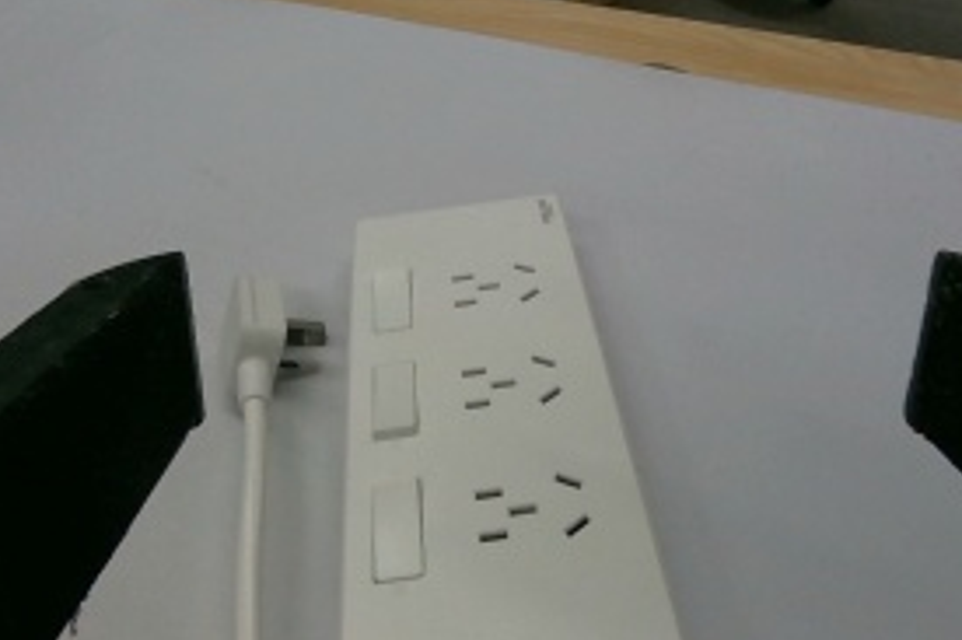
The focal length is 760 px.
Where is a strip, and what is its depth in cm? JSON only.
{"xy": [494, 421], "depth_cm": 23.5}
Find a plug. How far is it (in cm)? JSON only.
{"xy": [264, 316], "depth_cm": 26.6}
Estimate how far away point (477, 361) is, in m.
0.253
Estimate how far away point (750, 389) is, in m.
0.265
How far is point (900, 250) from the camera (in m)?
0.307
